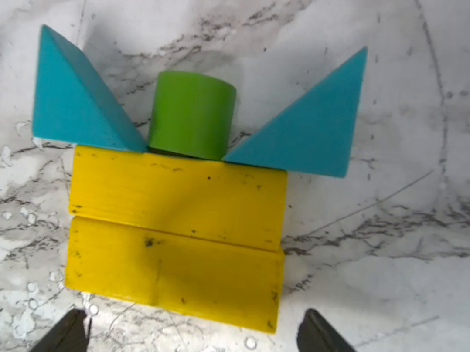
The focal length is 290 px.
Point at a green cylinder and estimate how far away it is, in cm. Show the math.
Location: (194, 99)
Edges: (153, 108), (231, 121)
Span in the image = √((231 − 153)² + (121 − 108)²) = 79 px
True span ≈ 3.3 cm
Depth = focal length × true span ÷ span in the image = 290 × 3.3 ÷ 79 = 12.1 cm
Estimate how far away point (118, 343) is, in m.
0.140
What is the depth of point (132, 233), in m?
0.122
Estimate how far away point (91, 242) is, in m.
0.125
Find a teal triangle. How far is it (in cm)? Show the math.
Location: (304, 141)
Edges: (293, 102), (347, 170)
Span in the image = √((347 − 293)² + (170 − 102)²) = 87 px
True span ≈ 2.7 cm
Depth = focal length × true span ÷ span in the image = 290 × 2.7 ÷ 87 = 9.0 cm
